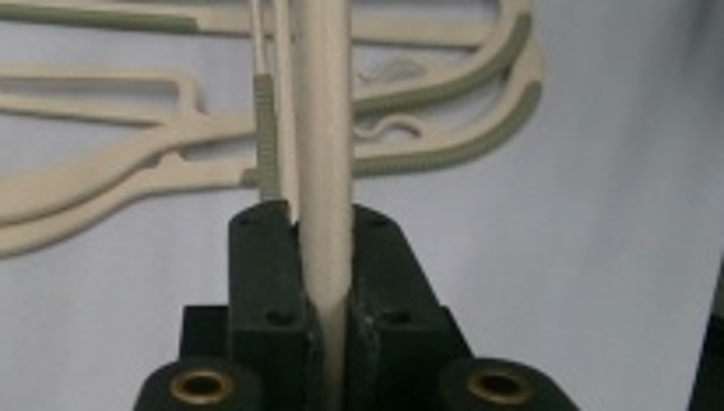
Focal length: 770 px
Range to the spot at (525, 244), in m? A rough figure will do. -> 0.27m
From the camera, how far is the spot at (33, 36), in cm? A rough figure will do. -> 29cm
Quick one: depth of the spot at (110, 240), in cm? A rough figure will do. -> 24cm
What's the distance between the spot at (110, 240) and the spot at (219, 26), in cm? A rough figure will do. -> 11cm
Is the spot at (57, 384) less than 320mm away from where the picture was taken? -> yes
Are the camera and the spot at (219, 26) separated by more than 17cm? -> yes
